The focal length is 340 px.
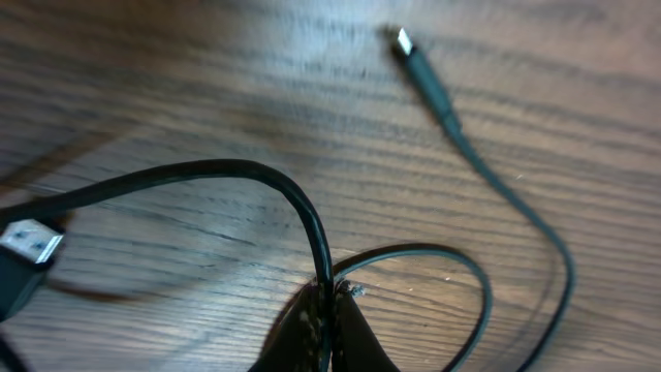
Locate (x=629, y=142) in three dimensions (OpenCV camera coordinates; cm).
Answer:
(13.5, -2.0, 15.0)

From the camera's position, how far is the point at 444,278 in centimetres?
16.3

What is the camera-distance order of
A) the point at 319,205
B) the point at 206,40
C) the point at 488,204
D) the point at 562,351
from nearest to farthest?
the point at 206,40 < the point at 319,205 < the point at 488,204 < the point at 562,351

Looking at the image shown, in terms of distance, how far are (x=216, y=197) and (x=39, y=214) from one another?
0.159ft

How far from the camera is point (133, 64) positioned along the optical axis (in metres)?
0.089

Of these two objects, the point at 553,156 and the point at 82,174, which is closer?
the point at 82,174

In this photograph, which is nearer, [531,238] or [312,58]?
[312,58]

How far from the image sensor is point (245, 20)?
0.091 meters

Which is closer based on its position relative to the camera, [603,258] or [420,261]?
[420,261]

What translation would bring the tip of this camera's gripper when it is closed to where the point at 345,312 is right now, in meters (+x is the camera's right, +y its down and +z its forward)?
(0.004, -0.005, -0.020)

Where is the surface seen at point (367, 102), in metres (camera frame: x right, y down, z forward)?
(0.012, -0.028, 0.111)

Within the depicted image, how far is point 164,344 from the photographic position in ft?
0.455

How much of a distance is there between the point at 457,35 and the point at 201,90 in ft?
0.266

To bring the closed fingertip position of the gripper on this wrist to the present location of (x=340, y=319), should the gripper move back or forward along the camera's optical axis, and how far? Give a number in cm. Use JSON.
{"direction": "back", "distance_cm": 2.3}

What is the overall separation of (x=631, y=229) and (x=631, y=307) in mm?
83

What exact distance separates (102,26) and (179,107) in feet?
0.085

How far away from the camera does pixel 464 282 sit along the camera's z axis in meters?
0.169

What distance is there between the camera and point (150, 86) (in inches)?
3.64

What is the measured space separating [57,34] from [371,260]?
0.411 feet

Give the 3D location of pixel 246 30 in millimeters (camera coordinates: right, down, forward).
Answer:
(-24, -43, 92)

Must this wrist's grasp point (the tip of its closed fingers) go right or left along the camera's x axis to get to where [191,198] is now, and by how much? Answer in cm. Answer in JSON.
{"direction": "left", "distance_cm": 4.6}

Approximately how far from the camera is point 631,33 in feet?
0.403

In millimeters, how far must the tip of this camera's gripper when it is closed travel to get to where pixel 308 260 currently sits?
42

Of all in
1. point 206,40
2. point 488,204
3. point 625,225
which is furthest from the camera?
point 625,225

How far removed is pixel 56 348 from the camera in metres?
0.126

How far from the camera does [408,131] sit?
0.120 meters

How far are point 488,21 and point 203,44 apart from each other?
8.8cm
